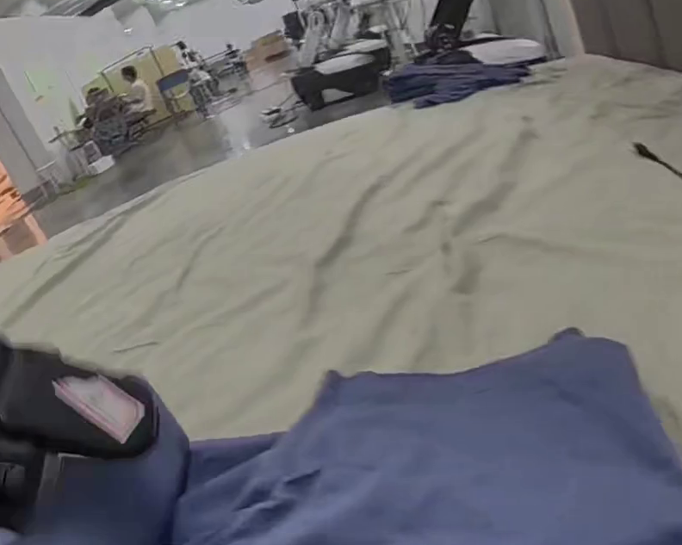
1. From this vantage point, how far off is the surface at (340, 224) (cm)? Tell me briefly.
The surface at (340, 224) is at a depth of 54.4 centimetres.
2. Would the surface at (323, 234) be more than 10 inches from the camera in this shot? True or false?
true
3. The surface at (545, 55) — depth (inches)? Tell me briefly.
The surface at (545, 55) appears at a camera distance of 96.1 inches.
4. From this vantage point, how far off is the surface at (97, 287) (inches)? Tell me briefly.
The depth of the surface at (97, 287) is 24.5 inches.
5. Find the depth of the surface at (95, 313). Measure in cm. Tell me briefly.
The distance between the lens and the surface at (95, 313) is 53.9 centimetres.
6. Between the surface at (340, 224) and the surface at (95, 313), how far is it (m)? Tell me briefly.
The 3D distance between the surface at (95, 313) and the surface at (340, 224) comes to 0.311 metres.
